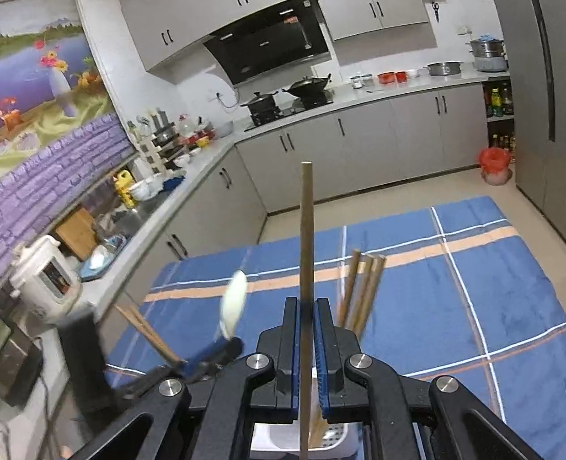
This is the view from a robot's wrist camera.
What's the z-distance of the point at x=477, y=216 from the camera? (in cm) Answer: 42.9 centimeters or so.
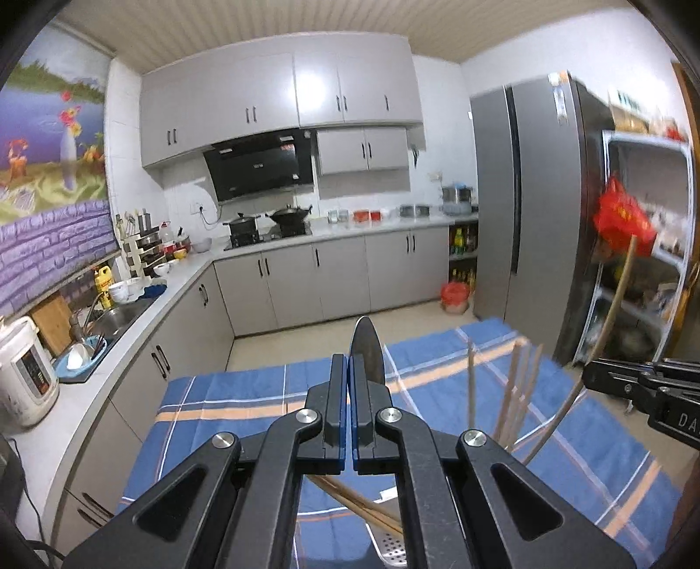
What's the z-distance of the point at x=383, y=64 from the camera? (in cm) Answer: 169.9 centimeters or so.
